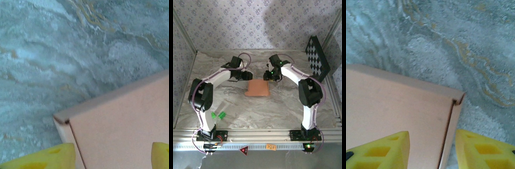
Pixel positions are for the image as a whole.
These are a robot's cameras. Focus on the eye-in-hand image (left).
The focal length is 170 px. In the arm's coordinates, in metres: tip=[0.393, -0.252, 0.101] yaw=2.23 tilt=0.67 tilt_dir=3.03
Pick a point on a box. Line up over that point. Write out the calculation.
Box: at (143, 118)
Where the gripper would land: (86, 135)
Offset right in the image ≈ 0.055 m
Offset up in the image ≈ 0.008 m
Image right, in the arm's axes = (cos(yaw), sin(yaw)) = (cos(2.23), sin(2.23)) = (-0.612, 0.790)
Image up, in the arm's axes = (-sin(yaw), cos(yaw)) = (-0.790, -0.612)
Move = offset right × image right + offset up × image up = 0.055 × (-0.612, 0.790) + 0.008 × (-0.790, -0.612) = (-0.040, 0.039) m
Target = tip + move = (0.393, -0.252) + (-0.040, 0.039) = (0.353, -0.213) m
Distance to move = √((-0.040)² + 0.039²) = 0.056 m
Lined up to begin with (within 0.02 m)? 0.056 ≥ 0.02, so no
